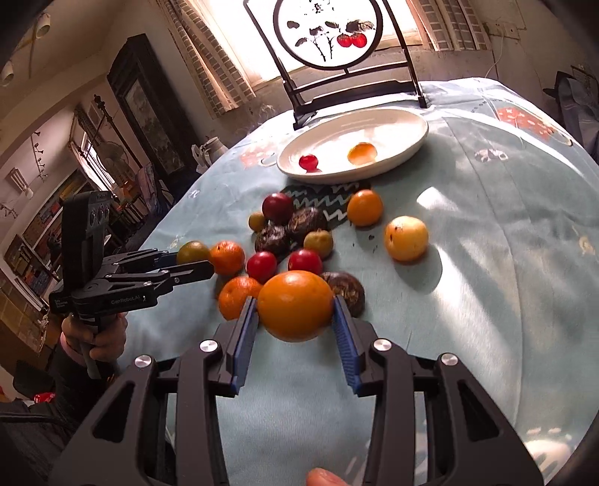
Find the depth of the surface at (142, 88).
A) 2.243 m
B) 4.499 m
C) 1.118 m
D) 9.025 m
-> C)
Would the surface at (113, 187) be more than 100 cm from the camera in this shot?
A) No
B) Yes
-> B)
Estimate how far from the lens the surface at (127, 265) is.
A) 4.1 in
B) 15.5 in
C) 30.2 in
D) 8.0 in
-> D)
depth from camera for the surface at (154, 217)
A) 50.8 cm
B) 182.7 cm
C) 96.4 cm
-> B)
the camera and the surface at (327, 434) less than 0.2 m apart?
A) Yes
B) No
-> A)
